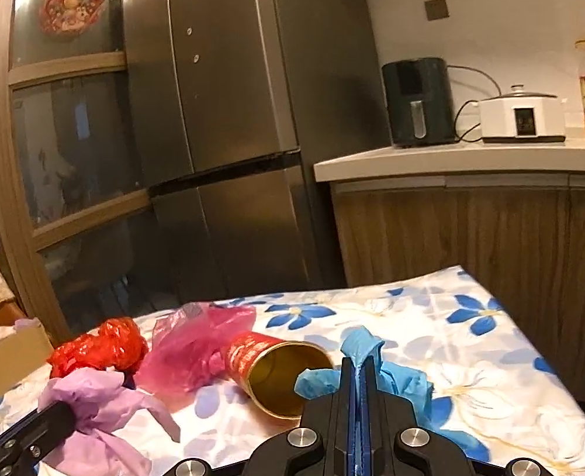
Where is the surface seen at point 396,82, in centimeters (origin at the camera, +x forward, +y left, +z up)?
(105.2, -31.7, 51.9)

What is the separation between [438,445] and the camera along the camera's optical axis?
2.66 inches

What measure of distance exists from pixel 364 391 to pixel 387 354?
25.4 centimetres

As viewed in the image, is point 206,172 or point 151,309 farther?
point 151,309

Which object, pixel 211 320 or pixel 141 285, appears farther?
pixel 141 285

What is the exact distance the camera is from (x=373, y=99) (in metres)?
1.251

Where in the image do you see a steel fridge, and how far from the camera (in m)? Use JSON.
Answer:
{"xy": [238, 102], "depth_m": 0.896}

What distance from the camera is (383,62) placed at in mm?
1289

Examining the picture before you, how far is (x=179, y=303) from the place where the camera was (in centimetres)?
147.6

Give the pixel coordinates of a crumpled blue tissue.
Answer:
(402,379)

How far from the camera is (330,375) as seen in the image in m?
0.127

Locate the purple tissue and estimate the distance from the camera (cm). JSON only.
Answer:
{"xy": [98, 411], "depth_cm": 14.9}

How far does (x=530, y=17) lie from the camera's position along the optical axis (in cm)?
88.8

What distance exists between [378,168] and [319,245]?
10.59 inches

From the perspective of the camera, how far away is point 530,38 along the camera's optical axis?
915 millimetres

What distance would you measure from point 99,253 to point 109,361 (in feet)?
3.503

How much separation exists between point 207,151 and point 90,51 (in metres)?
0.826

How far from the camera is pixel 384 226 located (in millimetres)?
910

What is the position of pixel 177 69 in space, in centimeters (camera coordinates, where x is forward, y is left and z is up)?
(100.4, 38.2, 53.5)

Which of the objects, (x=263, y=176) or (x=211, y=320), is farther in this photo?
(x=263, y=176)

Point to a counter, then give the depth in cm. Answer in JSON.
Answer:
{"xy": [507, 160], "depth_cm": 65.7}
